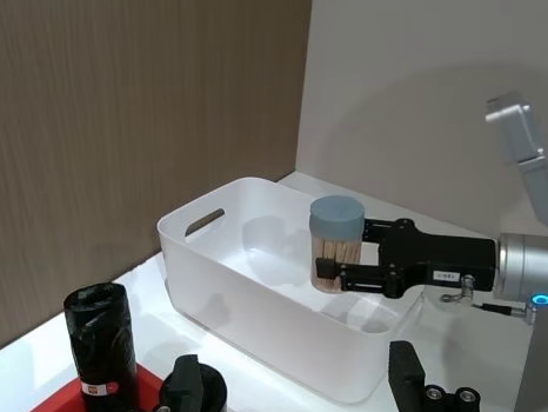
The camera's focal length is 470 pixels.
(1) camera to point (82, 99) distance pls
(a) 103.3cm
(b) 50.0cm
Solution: b
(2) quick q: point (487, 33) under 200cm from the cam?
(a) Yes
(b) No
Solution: a
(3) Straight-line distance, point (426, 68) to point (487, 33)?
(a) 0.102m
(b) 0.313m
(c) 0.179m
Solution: a
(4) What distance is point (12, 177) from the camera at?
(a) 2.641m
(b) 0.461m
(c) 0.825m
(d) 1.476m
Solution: b
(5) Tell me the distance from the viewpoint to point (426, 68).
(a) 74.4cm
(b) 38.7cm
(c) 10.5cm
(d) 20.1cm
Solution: a
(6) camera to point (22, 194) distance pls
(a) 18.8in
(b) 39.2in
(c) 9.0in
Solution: a
